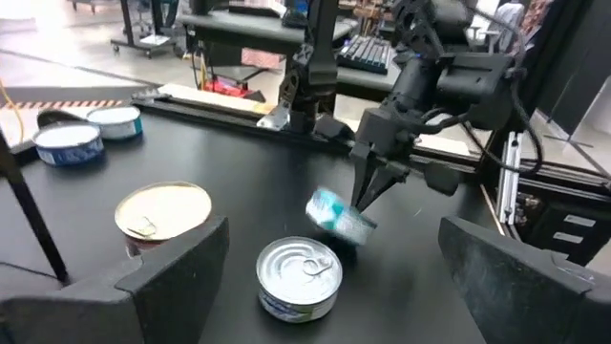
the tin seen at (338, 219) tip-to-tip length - 8.2 centimeters
